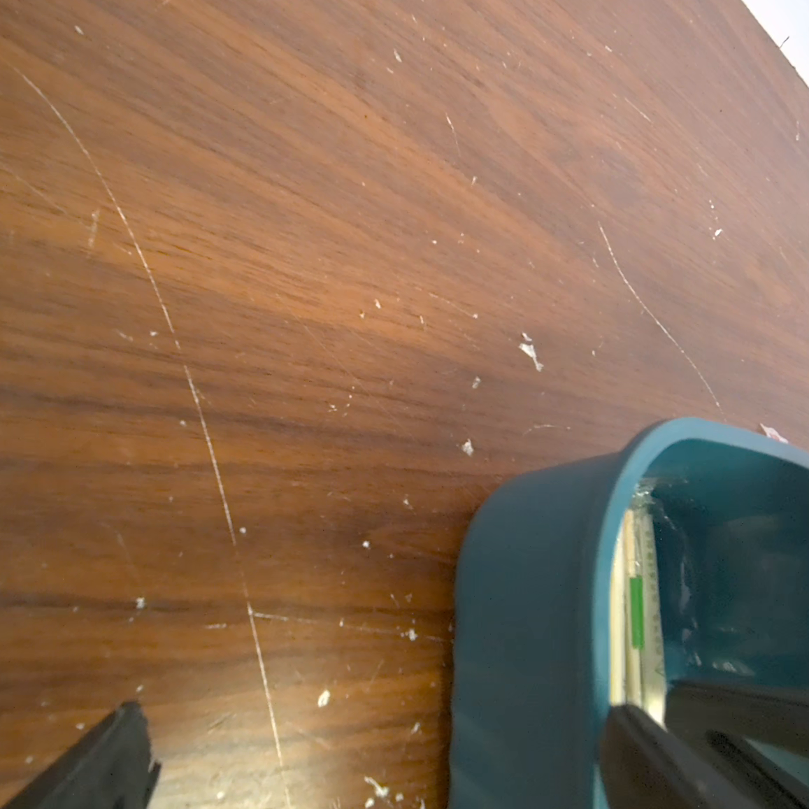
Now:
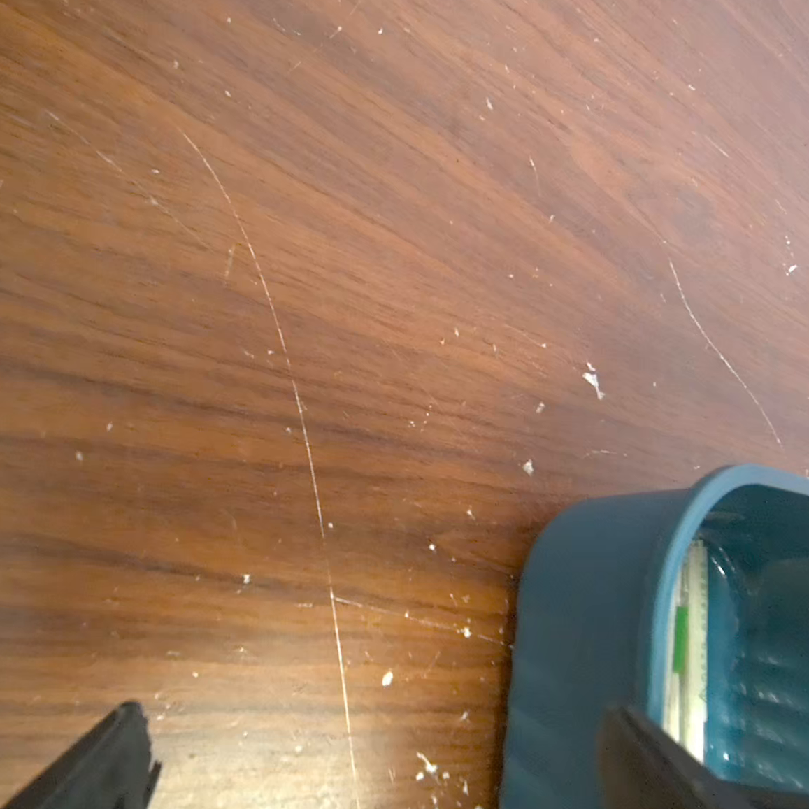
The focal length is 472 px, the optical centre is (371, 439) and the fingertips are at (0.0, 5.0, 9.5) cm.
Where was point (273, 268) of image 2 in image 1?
[150, 235]
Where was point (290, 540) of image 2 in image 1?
[193, 552]
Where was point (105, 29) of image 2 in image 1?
out of view
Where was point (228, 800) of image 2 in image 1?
out of view
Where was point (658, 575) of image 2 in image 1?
[596, 543]
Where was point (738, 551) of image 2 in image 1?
[683, 516]
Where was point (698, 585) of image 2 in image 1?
[645, 555]
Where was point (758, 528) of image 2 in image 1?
[700, 490]
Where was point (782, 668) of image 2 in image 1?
[735, 635]
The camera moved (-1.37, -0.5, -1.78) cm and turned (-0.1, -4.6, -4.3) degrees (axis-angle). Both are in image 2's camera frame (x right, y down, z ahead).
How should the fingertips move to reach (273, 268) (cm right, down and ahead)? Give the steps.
In image 1: (150, 235)
Lens distortion: small
With the camera's turn undone = (150, 235) rotated by (0.1, 4.6, 4.3) degrees = (210, 226)
Shift in x = 210 - 273 = -63 px
Pixels from centre = 210 - 371 = -161 px
Depth = (focal length * move right - pixels from centre * move ahead) / shift = (472 * (-1.37) - (-161) * (-1.78)) / (-63) = (-646.64 - 286.58) / (-63) = -933.22 / (-63) = 14.8 cm
Right of the camera ~ -3.1 cm
Down from the camera ~ -5.1 cm
From the fingertips = (right, down, depth) - fingertips = (-3.1, -5.1, 14.8) - (0.0, 5.0, 9.5) = (-3.1, -10.1, 5.3) cm
Between the fingers? no
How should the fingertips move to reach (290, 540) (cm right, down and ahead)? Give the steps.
In image 1: (193, 552)
Lens distortion: small
With the camera's turn undone = (193, 552) rotated by (0.1, 4.6, 4.3) degrees = (228, 536)
Shift in x = 228 - 290 = -62 px
Pixels from centre = 228 - 371 = -143 px
Depth = (focal length * move right - pixels from centre * move ahead) / shift = (472 * (-1.37) - (-143) * (-1.78)) / (-62) = (-646.64 - 254.54) / (-62) = -901.18 / (-62) = 14.5 cm
Right of the camera ~ -2.5 cm
Down from the camera ~ 2.9 cm
From the fingertips = (right, down, depth) - fingertips = (-2.5, 2.9, 14.5) - (0.0, 5.0, 9.5) = (-2.5, -2.1, 5.0) cm
Between the fingers? no
